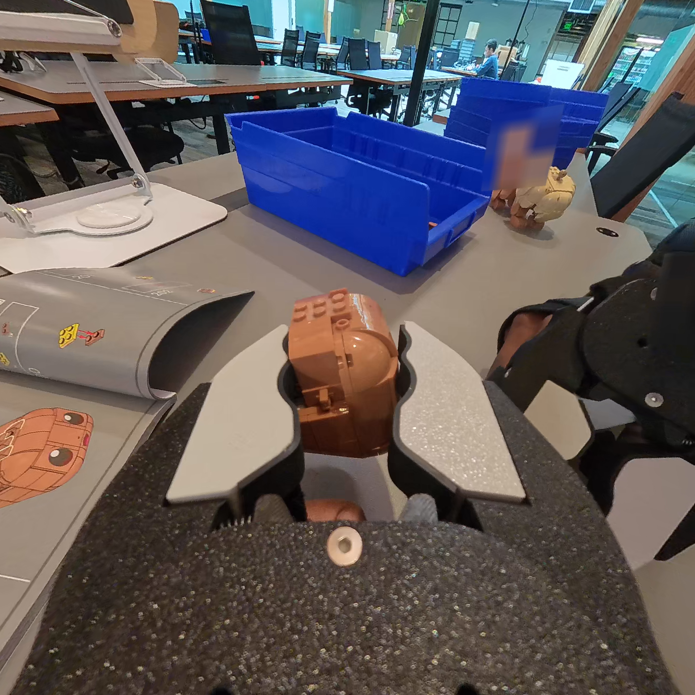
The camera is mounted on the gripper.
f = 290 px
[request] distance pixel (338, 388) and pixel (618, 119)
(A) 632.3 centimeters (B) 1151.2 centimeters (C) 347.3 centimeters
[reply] (A) 632.3 centimeters
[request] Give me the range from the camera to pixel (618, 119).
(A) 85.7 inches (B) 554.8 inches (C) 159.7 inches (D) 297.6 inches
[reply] (C) 159.7 inches
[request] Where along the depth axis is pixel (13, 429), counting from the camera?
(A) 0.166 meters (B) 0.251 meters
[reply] (A) 0.166 meters
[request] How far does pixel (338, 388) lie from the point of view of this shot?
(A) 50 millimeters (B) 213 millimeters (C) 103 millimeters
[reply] (C) 103 millimeters
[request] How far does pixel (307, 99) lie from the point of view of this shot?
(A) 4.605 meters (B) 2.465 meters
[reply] (B) 2.465 meters
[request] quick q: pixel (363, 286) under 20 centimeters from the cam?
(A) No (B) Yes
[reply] (A) No
